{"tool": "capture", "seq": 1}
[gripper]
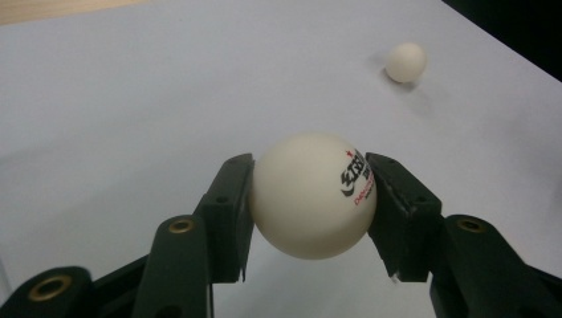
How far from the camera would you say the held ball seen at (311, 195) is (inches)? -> From the viewpoint of this photo, the held ball seen at (311, 195) is 2.4 inches away.
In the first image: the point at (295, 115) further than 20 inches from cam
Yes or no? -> No
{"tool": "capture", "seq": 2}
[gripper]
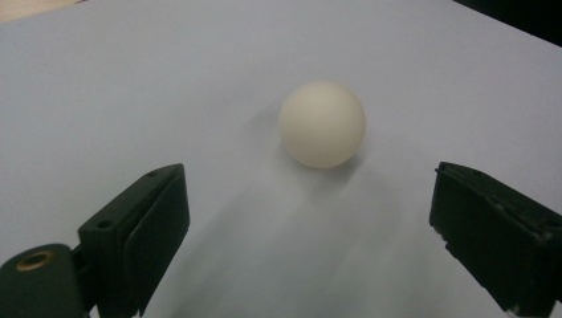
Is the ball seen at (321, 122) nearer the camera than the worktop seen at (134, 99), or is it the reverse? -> In the depth comparison of the ball seen at (321, 122) and the worktop seen at (134, 99), the closer one is the ball.
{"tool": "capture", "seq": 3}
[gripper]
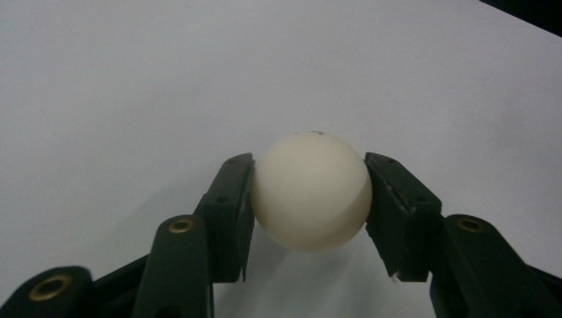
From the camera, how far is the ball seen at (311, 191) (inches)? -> By my estimate, the ball seen at (311, 191) is 2.7 inches from the camera.
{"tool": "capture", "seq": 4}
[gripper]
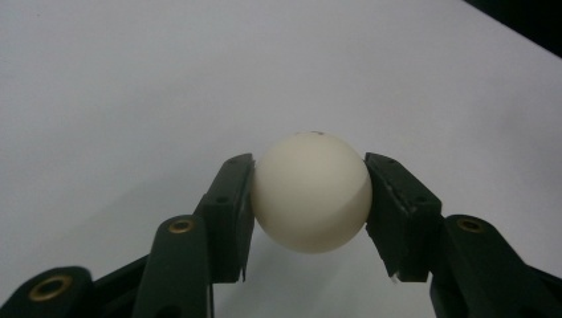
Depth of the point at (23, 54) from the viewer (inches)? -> The estimated depth of the point at (23, 54) from the camera is 6.6 inches.
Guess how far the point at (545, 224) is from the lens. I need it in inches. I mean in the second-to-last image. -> The depth of the point at (545, 224) is 5.9 inches.
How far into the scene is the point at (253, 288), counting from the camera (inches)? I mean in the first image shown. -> The z-distance from the camera to the point at (253, 288) is 6.5 inches.
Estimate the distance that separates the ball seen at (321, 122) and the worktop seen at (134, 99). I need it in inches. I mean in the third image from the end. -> Straight-line distance, the ball seen at (321, 122) to the worktop seen at (134, 99): 4.1 inches.
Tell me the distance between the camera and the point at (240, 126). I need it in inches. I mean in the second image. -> By my estimate, the point at (240, 126) is 6.0 inches from the camera.
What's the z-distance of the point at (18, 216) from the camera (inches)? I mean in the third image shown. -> The distance from the camera to the point at (18, 216) is 4.4 inches.
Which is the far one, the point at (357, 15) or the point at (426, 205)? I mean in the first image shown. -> Between the point at (357, 15) and the point at (426, 205), the object deeper in the scene is the point at (357, 15).
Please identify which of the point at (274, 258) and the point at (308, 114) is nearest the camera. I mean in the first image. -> Of the point at (308, 114) and the point at (274, 258), the one nearer the lens is the point at (274, 258).
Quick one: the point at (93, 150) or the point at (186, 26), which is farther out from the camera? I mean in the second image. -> For the point at (186, 26) versus the point at (93, 150), the deeper object is the point at (186, 26).
